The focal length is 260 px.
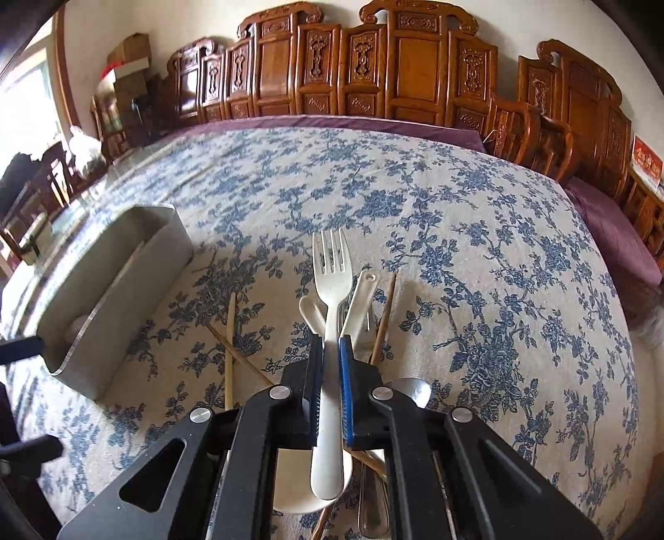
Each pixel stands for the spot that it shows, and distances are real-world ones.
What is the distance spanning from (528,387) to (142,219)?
0.427m

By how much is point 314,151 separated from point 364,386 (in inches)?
16.28

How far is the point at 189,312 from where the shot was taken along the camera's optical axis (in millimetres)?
199

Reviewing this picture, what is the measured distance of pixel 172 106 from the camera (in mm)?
1251

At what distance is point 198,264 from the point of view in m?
0.238

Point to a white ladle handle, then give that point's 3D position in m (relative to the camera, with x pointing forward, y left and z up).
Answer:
(361, 299), at (0.154, -0.019, -0.012)

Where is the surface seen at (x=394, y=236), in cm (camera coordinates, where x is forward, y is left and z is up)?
(24.6, -6.3, 4.4)

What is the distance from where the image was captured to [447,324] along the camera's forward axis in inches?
7.05

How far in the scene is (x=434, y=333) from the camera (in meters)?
0.175

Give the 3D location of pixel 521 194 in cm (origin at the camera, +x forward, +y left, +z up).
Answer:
(30.7, -30.5, 13.8)

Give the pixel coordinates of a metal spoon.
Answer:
(411, 393)

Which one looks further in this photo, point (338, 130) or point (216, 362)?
point (338, 130)

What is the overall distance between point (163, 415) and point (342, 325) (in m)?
0.150

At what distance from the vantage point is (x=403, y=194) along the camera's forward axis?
0.975 feet

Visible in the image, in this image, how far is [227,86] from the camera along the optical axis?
3.534ft

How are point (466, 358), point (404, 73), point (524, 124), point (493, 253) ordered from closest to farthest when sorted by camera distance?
point (466, 358) → point (493, 253) → point (524, 124) → point (404, 73)

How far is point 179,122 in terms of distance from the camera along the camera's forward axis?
4.298ft

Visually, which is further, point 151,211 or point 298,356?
point 151,211

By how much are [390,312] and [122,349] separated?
23.4 centimetres
